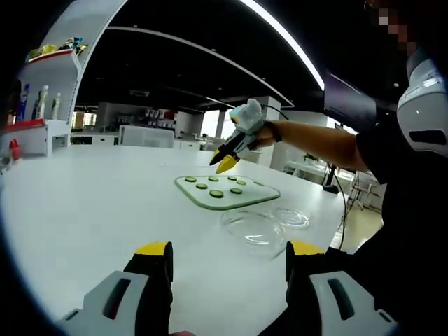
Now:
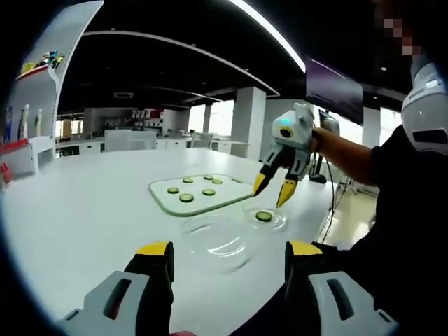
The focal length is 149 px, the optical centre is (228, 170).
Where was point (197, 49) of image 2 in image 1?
[216, 54]
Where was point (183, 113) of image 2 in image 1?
[197, 117]
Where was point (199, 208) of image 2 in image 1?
[231, 204]
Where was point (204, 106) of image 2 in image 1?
[218, 111]
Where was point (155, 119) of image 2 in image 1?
[169, 120]
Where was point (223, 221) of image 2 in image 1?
[255, 216]
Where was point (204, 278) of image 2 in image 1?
[249, 264]
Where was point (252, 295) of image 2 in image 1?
hidden
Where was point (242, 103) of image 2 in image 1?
hidden
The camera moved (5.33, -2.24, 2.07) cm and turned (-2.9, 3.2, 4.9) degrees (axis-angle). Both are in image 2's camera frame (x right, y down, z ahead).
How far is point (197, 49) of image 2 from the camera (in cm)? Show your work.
Same point in image 1: (216, 54)
Lens distortion: too large to triangulate
Depth by eye ≈ 216.6 cm
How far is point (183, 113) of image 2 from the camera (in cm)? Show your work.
Same point in image 1: (197, 117)
Lens distortion: too large to triangulate
Depth by eye ≈ 597.3 cm
